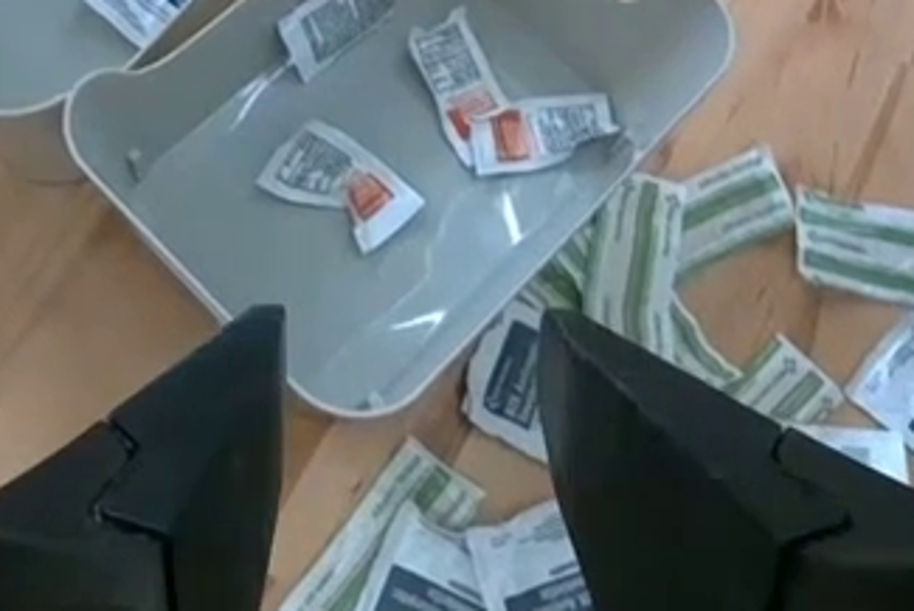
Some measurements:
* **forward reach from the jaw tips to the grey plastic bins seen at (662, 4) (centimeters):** 22.9
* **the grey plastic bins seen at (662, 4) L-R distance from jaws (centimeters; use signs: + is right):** 10.7
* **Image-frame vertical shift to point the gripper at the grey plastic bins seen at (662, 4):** up
